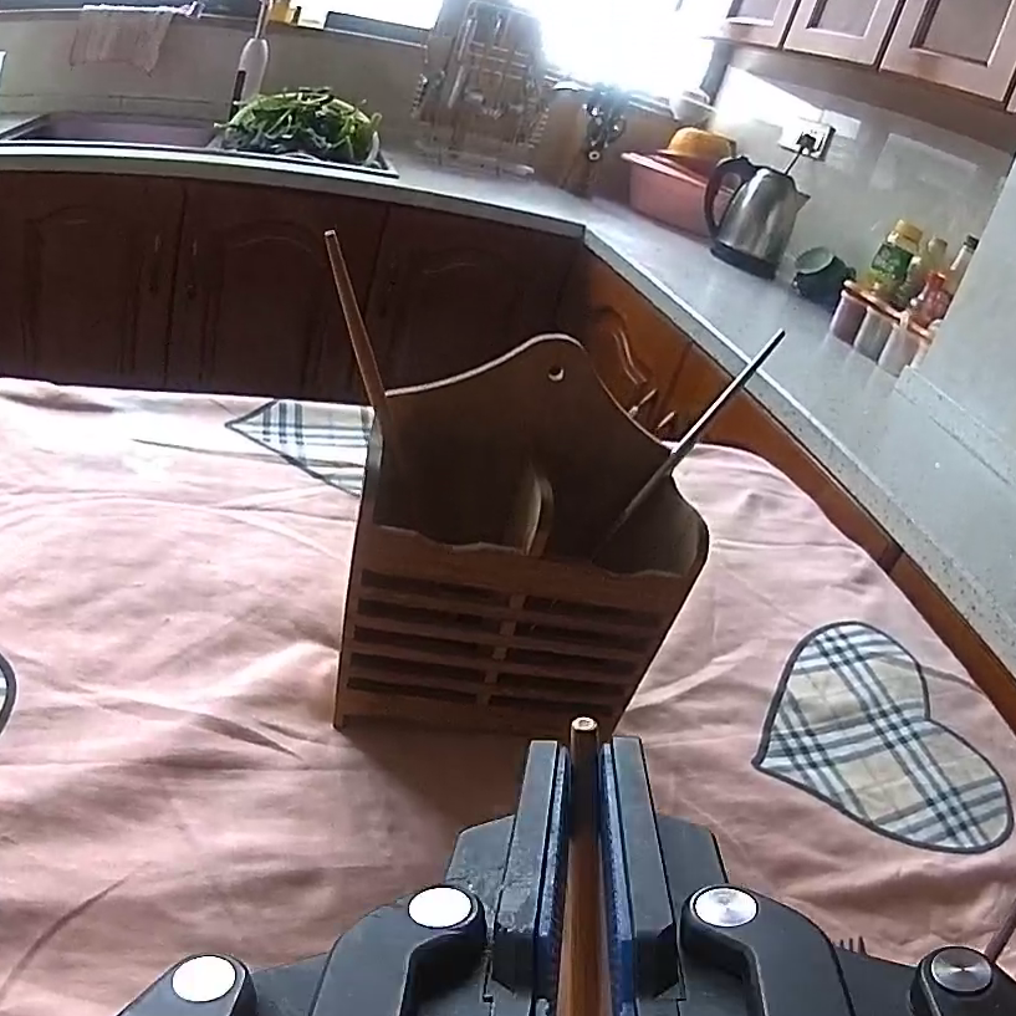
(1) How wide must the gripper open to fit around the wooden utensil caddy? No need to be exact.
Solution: ~15 centimeters
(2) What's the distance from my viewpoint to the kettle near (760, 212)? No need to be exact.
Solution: ~142 centimeters
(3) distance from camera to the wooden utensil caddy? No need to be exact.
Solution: ~33 centimeters
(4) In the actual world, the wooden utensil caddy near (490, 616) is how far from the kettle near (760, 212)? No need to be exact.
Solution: ~138 centimeters
